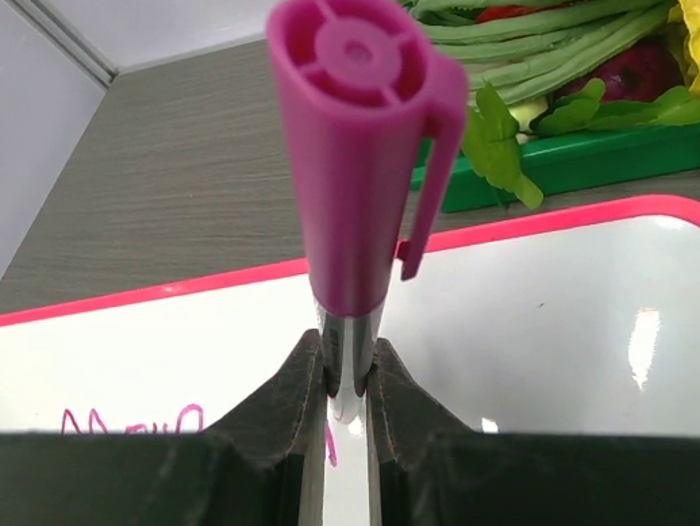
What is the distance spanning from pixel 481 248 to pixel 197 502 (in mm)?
137

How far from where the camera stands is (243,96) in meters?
0.608

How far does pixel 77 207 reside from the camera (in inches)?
25.92

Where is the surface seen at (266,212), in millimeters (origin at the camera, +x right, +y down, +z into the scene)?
(-77, -46, 492)

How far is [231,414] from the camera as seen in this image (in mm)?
89

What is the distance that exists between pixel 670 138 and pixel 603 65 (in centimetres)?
5.9

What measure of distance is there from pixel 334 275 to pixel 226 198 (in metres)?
0.484

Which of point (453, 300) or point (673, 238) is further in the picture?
point (453, 300)

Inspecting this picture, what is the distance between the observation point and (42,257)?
0.640 metres

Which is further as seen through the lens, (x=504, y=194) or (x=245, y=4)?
(x=245, y=4)

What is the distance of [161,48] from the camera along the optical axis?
770 mm

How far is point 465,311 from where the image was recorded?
0.542ft

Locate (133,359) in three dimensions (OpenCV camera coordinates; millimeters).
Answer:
(-94, 42, 228)

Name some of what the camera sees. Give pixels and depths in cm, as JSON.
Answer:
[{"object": "magenta plastic marker", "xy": [353, 123], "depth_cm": 4.4}]

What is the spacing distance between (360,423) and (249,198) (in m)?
0.365

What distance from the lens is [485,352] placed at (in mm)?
164

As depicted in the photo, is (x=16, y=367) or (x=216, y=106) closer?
(x=16, y=367)

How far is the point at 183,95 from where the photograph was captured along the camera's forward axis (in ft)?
2.214
